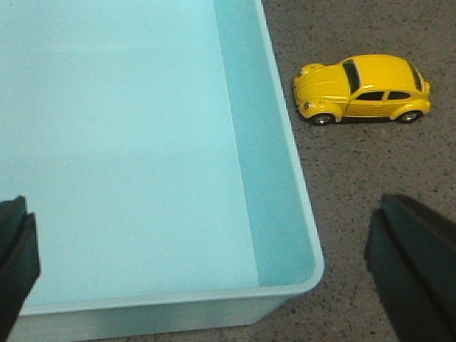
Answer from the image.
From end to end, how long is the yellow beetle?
approx. 10.2 centimetres
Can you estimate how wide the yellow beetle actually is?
approx. 4.7 centimetres
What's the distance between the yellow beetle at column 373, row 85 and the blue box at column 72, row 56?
approx. 23.4 centimetres
